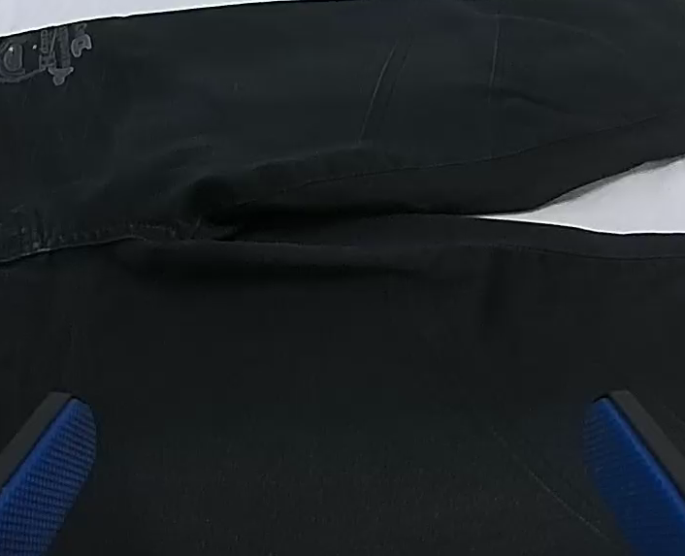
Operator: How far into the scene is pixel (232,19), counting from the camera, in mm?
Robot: about 391 mm
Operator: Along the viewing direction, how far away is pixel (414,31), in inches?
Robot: about 15.3 in
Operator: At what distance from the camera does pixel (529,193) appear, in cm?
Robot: about 31.4 cm
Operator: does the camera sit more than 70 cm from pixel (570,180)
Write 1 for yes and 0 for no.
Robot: 0
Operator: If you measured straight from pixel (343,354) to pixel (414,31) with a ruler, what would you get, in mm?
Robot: about 252 mm
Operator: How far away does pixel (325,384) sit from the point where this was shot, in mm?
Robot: about 240 mm
